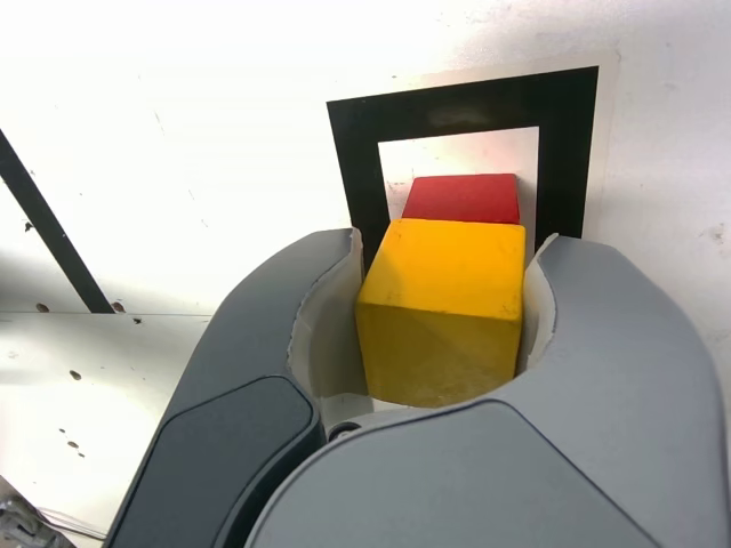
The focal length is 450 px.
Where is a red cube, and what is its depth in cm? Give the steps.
Location: (471, 199)
Endpoints: (408, 198), (516, 198)
Size in pixels = 516 - 408 = 108 px
Physical size ~ 3.9 cm
Distance from the camera = focal length * physical size / size in pixels = 450 * 3.9 / 108 = 16.2 cm
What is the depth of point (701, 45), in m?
0.139
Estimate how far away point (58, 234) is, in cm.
25.3
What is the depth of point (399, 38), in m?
0.157
